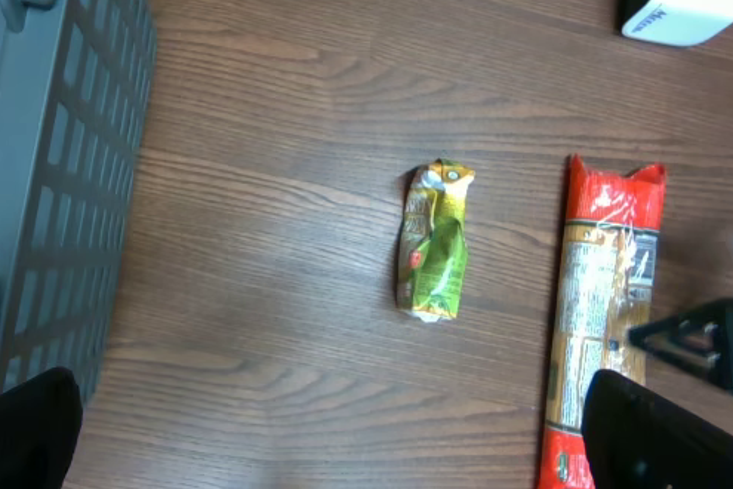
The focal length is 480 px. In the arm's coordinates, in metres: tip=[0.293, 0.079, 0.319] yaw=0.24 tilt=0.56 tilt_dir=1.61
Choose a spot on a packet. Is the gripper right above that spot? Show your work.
Packet: pixel (433, 251)
Going straight down, the gripper lands at: (276, 299)
Gap right in the image ≈ 0.125 m
Gap up in the image ≈ 0.043 m
Image right, in the arm's axes = (cos(yaw), sin(yaw)) = (cos(0.24), sin(0.24)) = (0.971, 0.238)
Image up, in the arm's axes = (-sin(yaw), cos(yaw)) = (-0.238, 0.971)
Move = gap right · image right + gap up · image up = 0.125 · (0.971, 0.238) + 0.043 · (-0.238, 0.971) = (0.111, 0.072) m
Target = tip + move = (0.293, 0.079) + (0.111, 0.072) = (0.404, 0.151) m
Distance to move = √(0.111² + 0.072²) = 0.132 m
Lined up (within 0.02 m)? 0.132 ≥ 0.02, so no
